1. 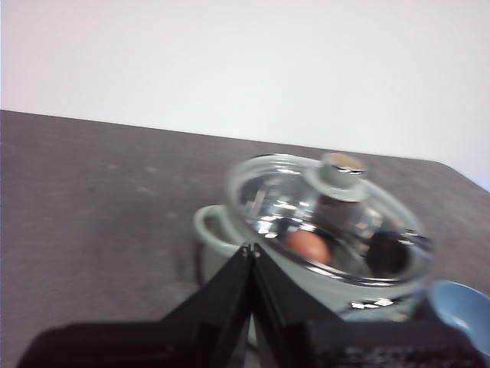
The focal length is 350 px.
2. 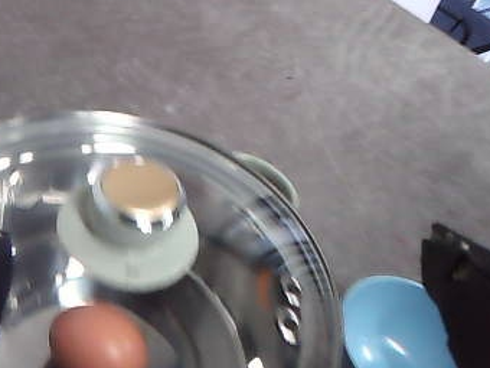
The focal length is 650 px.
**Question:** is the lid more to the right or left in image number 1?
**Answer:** right

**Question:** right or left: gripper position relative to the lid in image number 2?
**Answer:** right

